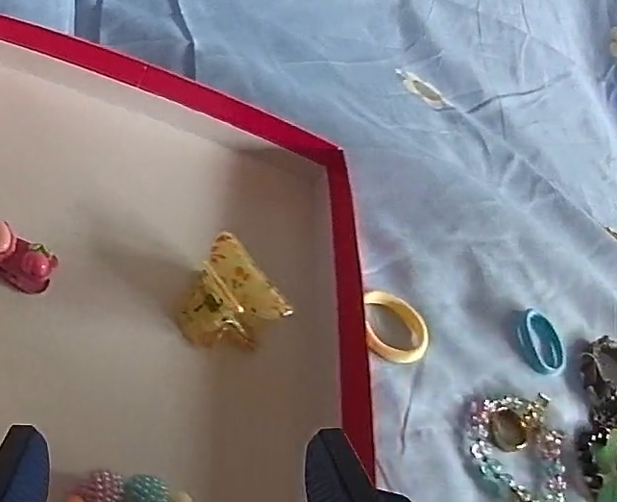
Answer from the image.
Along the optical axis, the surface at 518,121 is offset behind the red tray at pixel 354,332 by 10.2 inches.
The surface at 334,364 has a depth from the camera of 9.6 inches.
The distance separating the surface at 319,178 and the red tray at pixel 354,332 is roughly 4.2 inches.
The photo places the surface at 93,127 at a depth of 10.6 inches.
